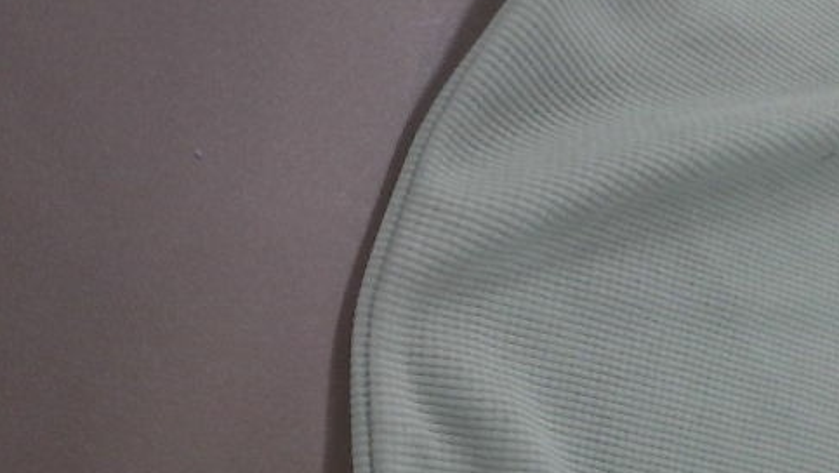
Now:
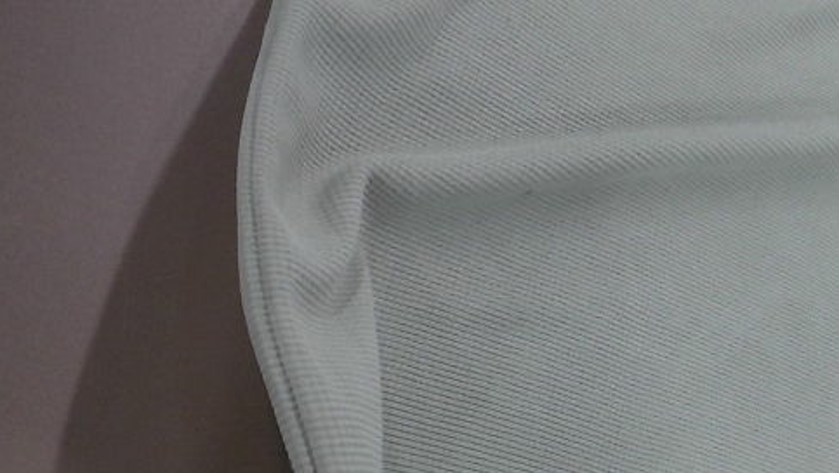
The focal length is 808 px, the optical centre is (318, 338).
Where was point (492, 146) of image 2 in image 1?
[783, 99]
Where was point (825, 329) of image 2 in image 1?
out of view
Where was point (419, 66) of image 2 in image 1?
[699, 2]
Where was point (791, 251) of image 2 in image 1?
out of view
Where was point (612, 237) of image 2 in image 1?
out of view
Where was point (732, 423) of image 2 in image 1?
out of view
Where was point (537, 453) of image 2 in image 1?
out of view
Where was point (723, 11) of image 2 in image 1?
out of view
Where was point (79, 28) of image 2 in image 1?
out of view
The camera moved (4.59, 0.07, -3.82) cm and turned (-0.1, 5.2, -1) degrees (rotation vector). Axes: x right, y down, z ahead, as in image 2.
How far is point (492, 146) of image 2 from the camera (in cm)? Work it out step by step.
In image 1: (783, 99)
Lens distortion: small
Corrected for the turn = (783, 99) rotated by (0.1, -5.2, 1) degrees = (694, 116)
Shift in x = 694 − 492 = 202 px
Pixels from centre = 694 − 318 = 376 px
Depth = (focal length × move right − pixels from centre × move ahead) ÷ shift = (808 × 4.59 − 376 × (-3.82)) ÷ 202 = (3708.72 − (-1436.32)) ÷ 202 = 5145.04 ÷ 202 = 25.5 cm
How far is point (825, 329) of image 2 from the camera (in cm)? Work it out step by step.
In image 1: out of view, so can't triangulate
Depth ≈ 32.1 cm
